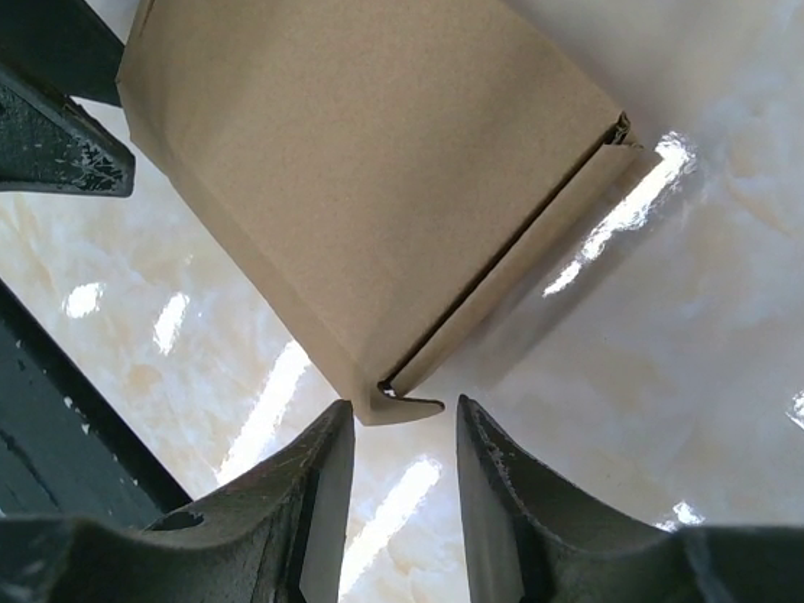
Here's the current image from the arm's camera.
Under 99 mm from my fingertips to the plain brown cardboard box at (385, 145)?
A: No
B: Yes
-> B
